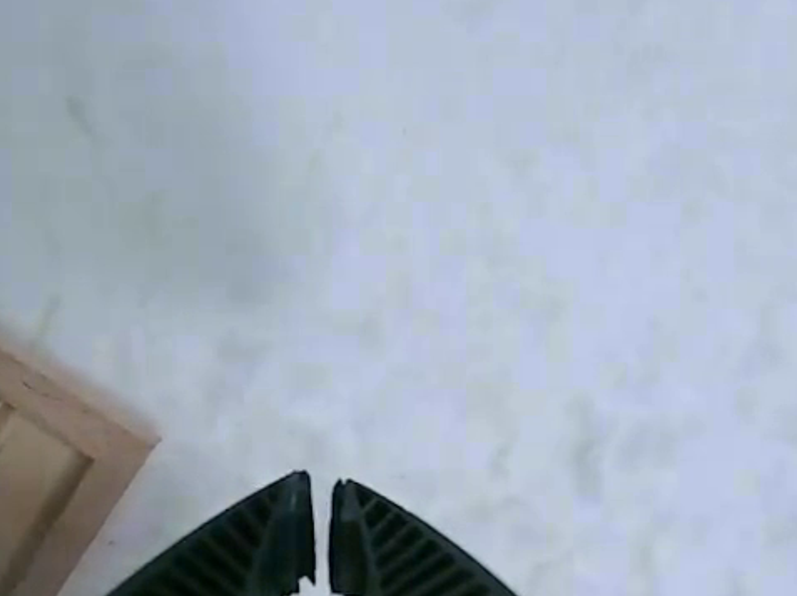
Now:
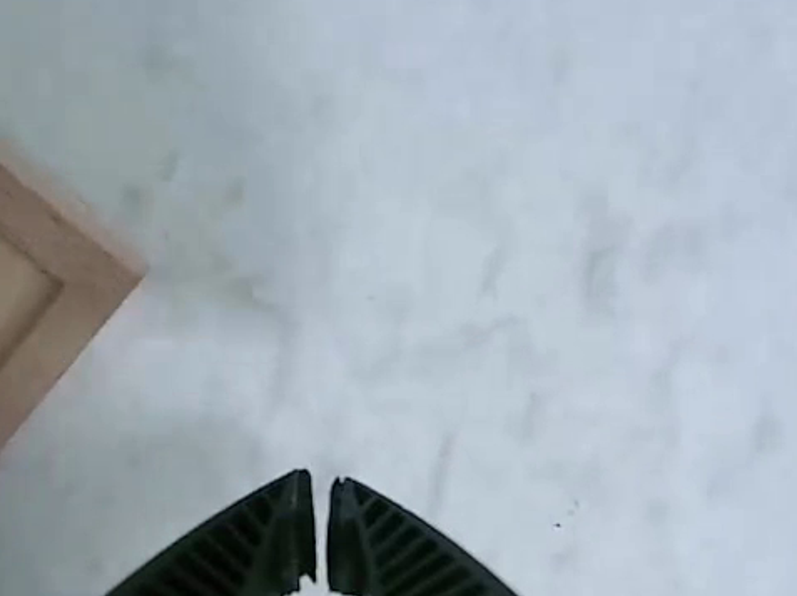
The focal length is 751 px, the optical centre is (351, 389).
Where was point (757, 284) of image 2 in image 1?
[714, 476]
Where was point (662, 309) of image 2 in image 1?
[639, 494]
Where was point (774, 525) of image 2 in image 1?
out of view
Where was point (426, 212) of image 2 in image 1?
[445, 412]
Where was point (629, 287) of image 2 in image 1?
[610, 476]
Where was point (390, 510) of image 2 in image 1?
on the gripper
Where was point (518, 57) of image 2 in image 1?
[516, 300]
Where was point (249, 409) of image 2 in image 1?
hidden
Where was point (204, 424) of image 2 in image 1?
hidden
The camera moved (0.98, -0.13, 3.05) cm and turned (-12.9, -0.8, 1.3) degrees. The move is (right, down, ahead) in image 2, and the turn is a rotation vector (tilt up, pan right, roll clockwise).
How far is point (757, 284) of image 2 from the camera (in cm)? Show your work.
In image 1: (714, 476)
Lens distortion: small
Without the rotation = (714, 476) rotated by (12.9, 0.8, -1.3) degrees = (727, 298)
Disparity in x = 727 - 757 = -30 px
Pixels from centre = 727 - 351 = 376 px
Depth = (focal length × move right - pixels from centre × move ahead) / disparity = (751 × 0.98 - 376 × 3.05) / (-30) = (735.98 - 1146.8) / (-30) = -410.82 / (-30) = 13.7 cm
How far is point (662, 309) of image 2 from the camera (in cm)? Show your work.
In image 1: (639, 494)
Lens distortion: small
Without the rotation = (639, 494) rotated by (12.9, 0.8, -1.3) degrees = (650, 318)
Disparity in x = 650 - 662 = -12 px
Pixels from centre = 650 - 351 = 299 px
Depth = (focal length × move right - pixels from centre × move ahead) / disparity = (751 × 0.98 - 299 × 3.05) / (-12) = (735.98 - 911.95) / (-12) = -175.97 / (-12) = 14.7 cm
